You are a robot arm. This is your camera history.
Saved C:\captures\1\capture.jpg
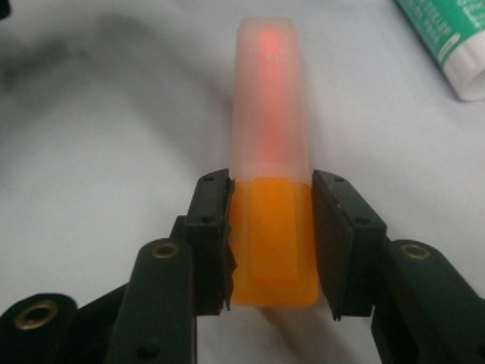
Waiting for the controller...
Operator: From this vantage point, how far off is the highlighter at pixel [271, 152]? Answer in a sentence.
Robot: Seen from the camera, the highlighter at pixel [271, 152] lies at a depth of 9.1 cm.
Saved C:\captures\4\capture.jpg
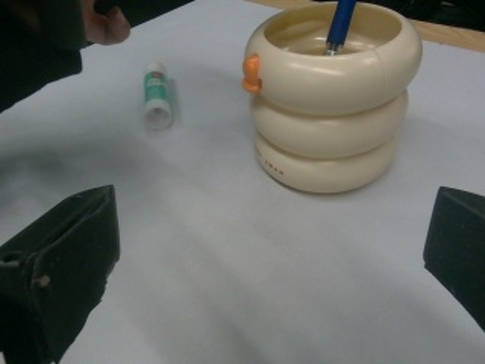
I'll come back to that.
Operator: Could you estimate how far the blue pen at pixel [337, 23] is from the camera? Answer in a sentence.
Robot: Relative to the camera, the blue pen at pixel [337, 23] sits at a depth of 20.8 cm.
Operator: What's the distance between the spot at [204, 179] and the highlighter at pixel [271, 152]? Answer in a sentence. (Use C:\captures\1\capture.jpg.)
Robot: Measured point to point, the spot at [204, 179] and the highlighter at pixel [271, 152] are 2.0 cm apart.
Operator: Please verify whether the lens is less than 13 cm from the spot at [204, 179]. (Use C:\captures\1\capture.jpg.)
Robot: Yes.
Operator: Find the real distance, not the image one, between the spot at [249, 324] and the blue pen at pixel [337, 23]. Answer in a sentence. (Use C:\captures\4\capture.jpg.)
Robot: The blue pen at pixel [337, 23] lies at a distance from the spot at [249, 324] of about 18.7 cm.
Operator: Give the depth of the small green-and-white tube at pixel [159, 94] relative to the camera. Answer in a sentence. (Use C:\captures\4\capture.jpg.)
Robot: The small green-and-white tube at pixel [159, 94] lies at roughly 31.1 cm from the camera.
